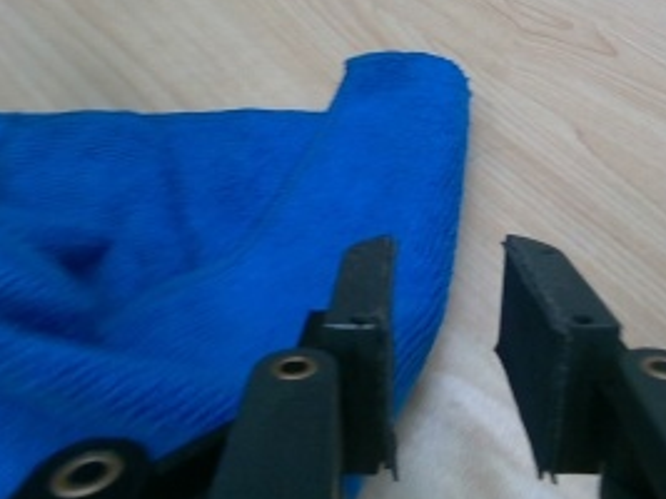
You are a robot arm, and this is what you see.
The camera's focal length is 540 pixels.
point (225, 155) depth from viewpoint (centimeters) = 20.7
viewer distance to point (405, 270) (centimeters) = 15.6
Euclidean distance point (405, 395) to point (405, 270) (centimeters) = 3.5
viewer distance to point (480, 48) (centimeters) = 23.2
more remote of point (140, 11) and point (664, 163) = point (140, 11)
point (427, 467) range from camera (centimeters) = 14.1
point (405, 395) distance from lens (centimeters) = 14.4
